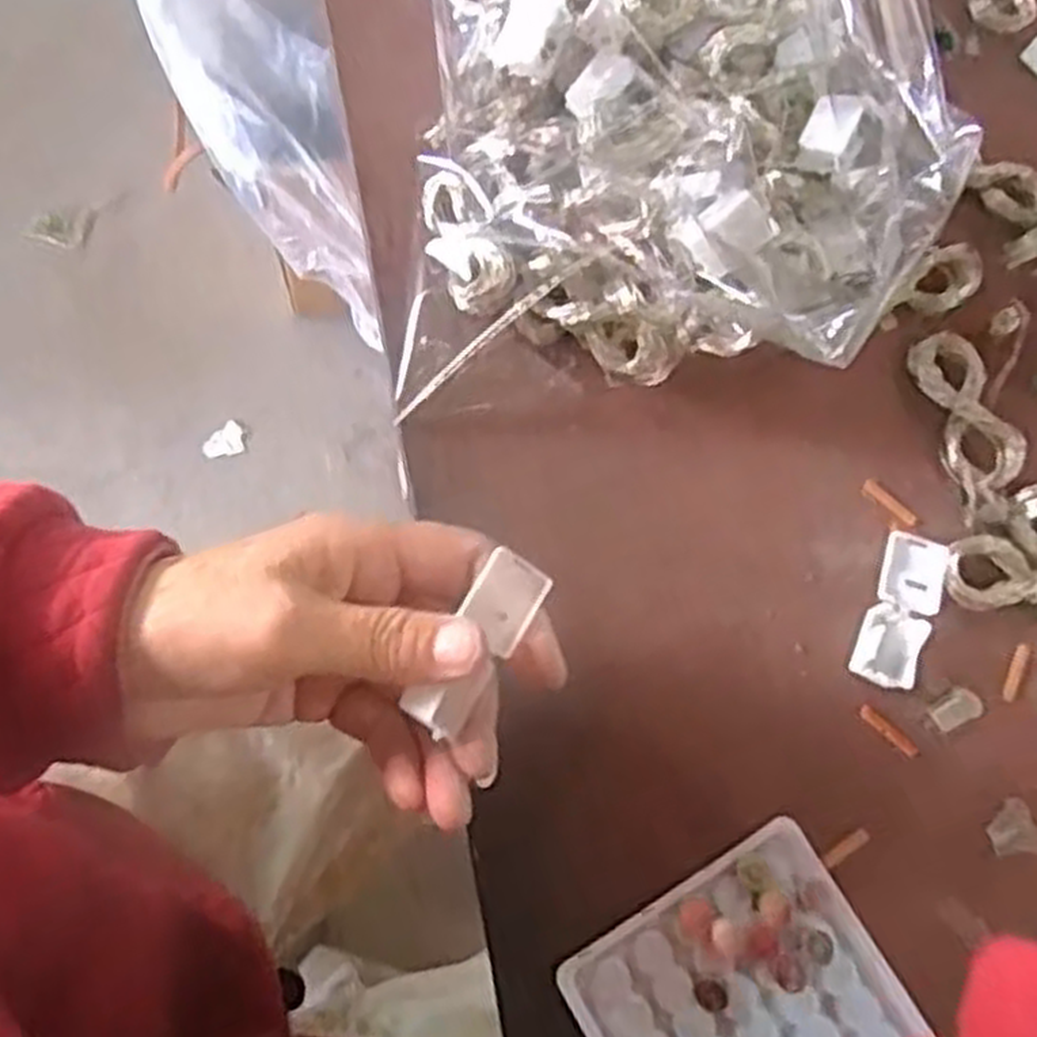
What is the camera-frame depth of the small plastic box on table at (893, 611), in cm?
36.4
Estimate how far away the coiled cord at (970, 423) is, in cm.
38.2
